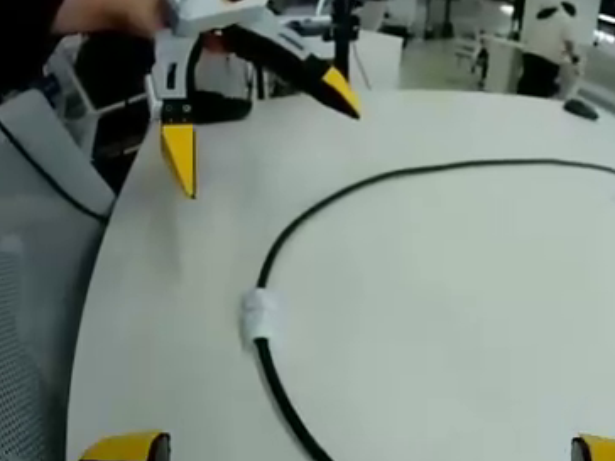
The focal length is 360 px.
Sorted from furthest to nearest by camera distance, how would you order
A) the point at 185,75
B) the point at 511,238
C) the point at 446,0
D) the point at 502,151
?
the point at 446,0, the point at 502,151, the point at 511,238, the point at 185,75

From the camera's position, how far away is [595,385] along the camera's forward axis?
0.472 ft

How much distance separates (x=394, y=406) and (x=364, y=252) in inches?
4.82

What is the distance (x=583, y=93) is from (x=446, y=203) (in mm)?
2737

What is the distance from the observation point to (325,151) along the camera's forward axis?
1.362 feet

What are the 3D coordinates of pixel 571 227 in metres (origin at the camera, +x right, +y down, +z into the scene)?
(0.252, -0.010, 0.276)

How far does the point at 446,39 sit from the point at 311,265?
5824 mm

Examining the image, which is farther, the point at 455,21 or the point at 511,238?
the point at 455,21

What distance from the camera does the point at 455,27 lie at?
4649 millimetres

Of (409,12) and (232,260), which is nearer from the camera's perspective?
(232,260)

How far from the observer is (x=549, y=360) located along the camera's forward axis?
0.165m

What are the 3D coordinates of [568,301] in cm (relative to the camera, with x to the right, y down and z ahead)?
(18.5, 4.7, 20.2)

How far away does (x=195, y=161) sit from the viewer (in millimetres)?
230

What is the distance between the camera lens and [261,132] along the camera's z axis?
0.481m

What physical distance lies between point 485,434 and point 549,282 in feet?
0.458

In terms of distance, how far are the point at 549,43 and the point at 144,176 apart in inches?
139.59

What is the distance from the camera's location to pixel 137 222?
0.313 meters

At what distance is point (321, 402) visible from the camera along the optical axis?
0.532ft

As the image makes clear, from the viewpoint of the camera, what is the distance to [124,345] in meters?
0.197

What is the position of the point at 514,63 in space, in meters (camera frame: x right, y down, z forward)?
(2.161, -1.908, 3.122)

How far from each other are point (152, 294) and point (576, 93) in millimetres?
3008

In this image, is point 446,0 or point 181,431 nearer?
point 181,431

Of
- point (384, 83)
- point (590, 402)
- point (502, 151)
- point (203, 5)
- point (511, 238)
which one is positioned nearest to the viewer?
point (590, 402)
